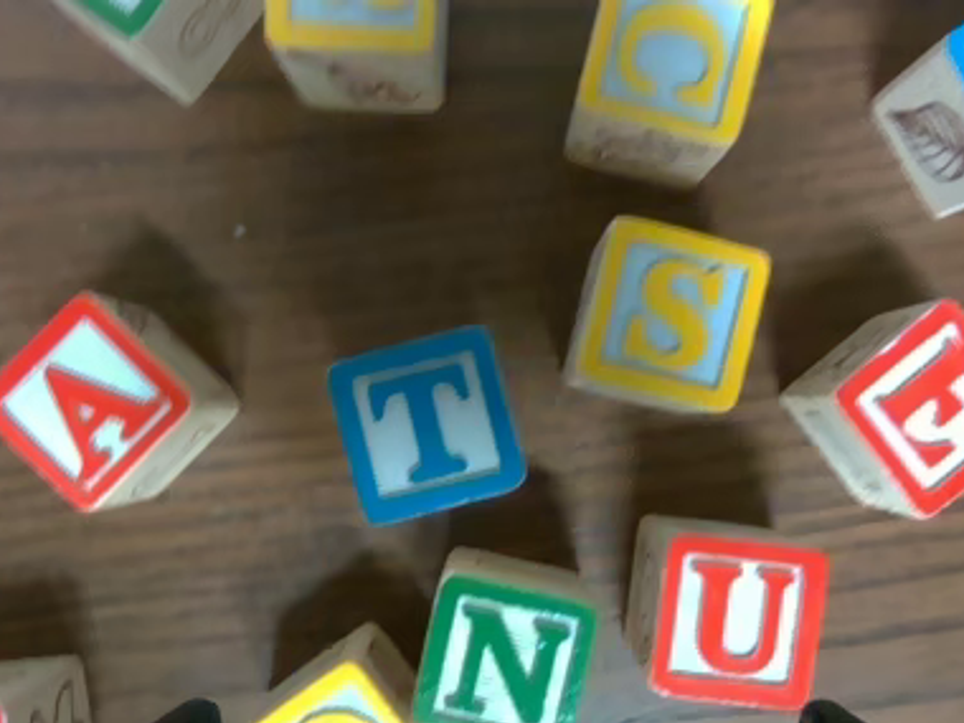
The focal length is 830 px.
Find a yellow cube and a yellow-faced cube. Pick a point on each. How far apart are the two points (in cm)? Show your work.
Yellow cube: pixel (356, 49), depth: about 14.6 cm
Yellow-faced cube: pixel (673, 62), depth: about 14.6 cm
Offset across the image: about 5.6 cm
Depth offset = 14.6 - 14.6 = 0.0 cm
Total distance = sqrt(offset across the image^2 + depth offset^2) = sqrt(5.6^2 + 0.0^2) = 5.6 cm
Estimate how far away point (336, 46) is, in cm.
14.6
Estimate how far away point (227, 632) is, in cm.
17.9
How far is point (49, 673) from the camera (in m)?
0.168
